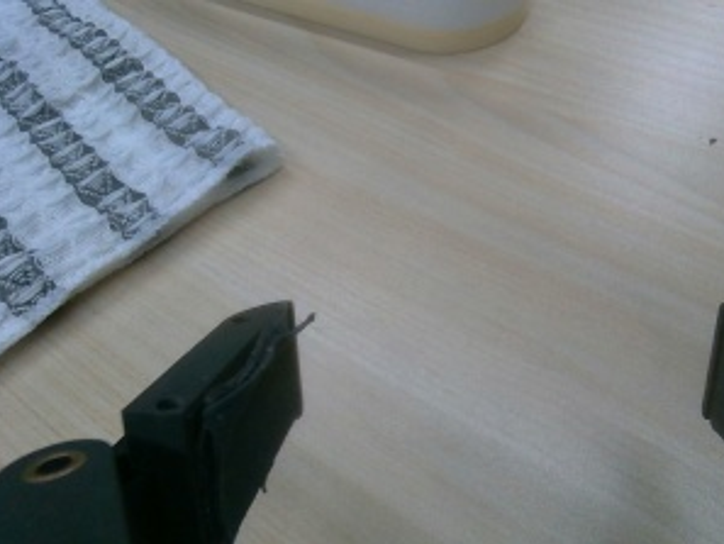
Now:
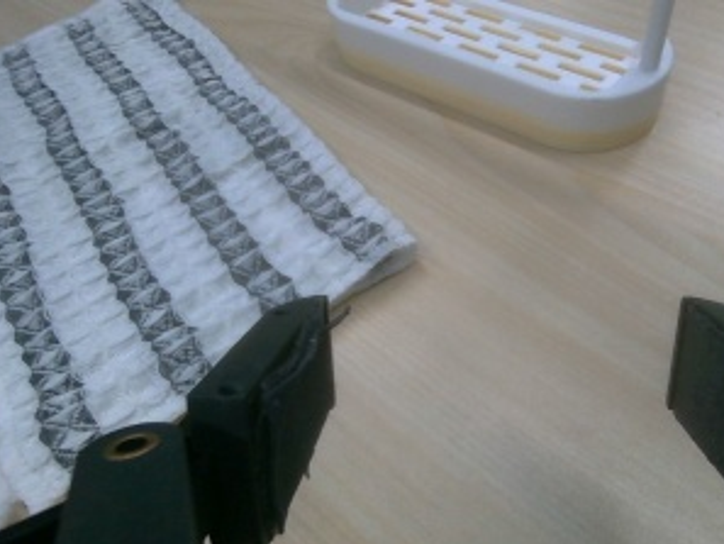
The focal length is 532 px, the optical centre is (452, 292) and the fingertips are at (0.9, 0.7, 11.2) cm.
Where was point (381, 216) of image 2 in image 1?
[241, 125]
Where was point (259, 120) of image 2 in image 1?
[108, 44]
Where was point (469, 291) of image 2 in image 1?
[337, 191]
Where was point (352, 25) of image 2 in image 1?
out of view
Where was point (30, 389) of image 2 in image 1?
out of view
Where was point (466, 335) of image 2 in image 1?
[333, 231]
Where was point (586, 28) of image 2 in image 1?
out of view
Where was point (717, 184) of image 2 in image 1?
[586, 71]
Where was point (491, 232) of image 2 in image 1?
[359, 134]
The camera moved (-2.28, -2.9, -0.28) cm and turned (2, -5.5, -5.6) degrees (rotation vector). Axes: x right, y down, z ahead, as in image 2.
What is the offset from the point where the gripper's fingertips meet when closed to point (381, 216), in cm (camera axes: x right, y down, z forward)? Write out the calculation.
Same point in image 1: (241, 125)
Lens distortion: small
Corrected for the turn = (241, 125) rotated by (-2, 5.5, 5.6) degrees = (315, 133)
Parallax in y = 133 − 216 = -83 px
Pixels from centre = 133 − 292 = -159 px
Depth = (focal length × move down − pixels from centre × move ahead) / parallax = (532 × (-2.9) − (-159) × (-0.28)) / (-83) = (-1542.8 − 44.52) / (-83) = -1587.32 / (-83) = 19.1 cm
Right of the camera = (x − centre x) × depth / focal length = (381 − 452) × 19.1 / 532 = -2.5 cm
Down from the camera = (y − centre y) × depth / focal length = (216 − 292) × 19.1 / 532 = -2.7 cm
From the fingertips = (right, down, depth) − fingertips = (-2.5, -2.7, 19.1) − (0.9, 0.7, 11.2) = (-3.4, -3.4, 7.9) cm
Between the fingers? no
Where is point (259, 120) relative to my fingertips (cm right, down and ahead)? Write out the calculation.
Same point in image 1: (108, 44)
Lens distortion: small
Corrected for the turn = (108, 44) rotated by (-2, 5.5, 5.6) degrees = (204, 51)
Parallax in y = 51 − 120 = -69 px
Pixels from centre = 51 − 292 = -241 px
Depth = (focal length × move down − pixels from centre × move ahead) / parallax = (532 × (-2.9) − (-241) × (-0.28)) / (-69) = (-1542.8 − 67.48) / (-69) = -1610.28 / (-69) = 23.3 cm
Right of the camera = (x − centre x) × depth / focal length = (259 − 452) × 23.3 / 532 = -8.5 cm
Down from the camera = (y − centre y) × depth / focal length = (120 − 292) × 23.3 / 532 = -7.5 cm
From the fingertips = (right, down, depth) − fingertips = (-8.5, -7.5, 23.3) − (0.9, 0.7, 11.2) = (-9.4, -8.2, 12.1) cm
Between the fingers? no
